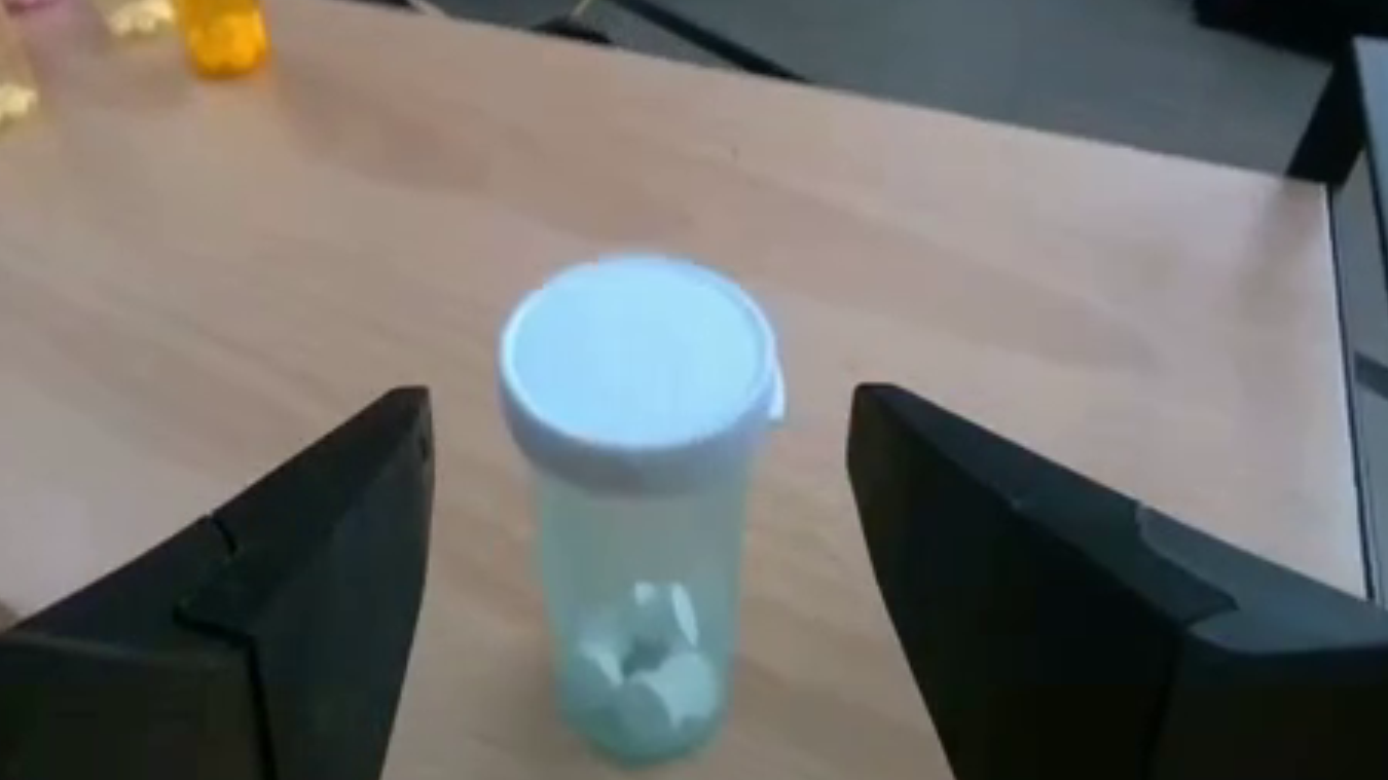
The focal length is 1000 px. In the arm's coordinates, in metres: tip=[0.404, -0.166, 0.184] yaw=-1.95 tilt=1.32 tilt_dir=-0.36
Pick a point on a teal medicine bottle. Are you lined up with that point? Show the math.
Teal medicine bottle: at (633, 531)
Spot straight below the gripper: (659, 421)
Gap right in the picture ≈ -0.004 m
Gap up in the picture ≈ -0.015 m
Picture right, in the arm's axes = (cos(yaw), sin(yaw)) = (cos(-1.95), sin(-1.95)) = (-0.370, -0.929)
Picture up, in the arm's axes = (-sin(yaw), cos(yaw)) = (0.929, -0.370)
Move = gap right · picture right + gap up · picture up = -0.004 · (-0.370, -0.929) + (-0.015) · (0.929, -0.370) = (-0.012, 0.009) m
Target = tip + move = (0.404, -0.166) + (-0.012, 0.009) = (0.392, -0.157) m
Length of the move = √((-0.012)² + 0.009²) = 0.015 m
Lined up (within 0.02 m)? 0.015 < 0.02, so yes
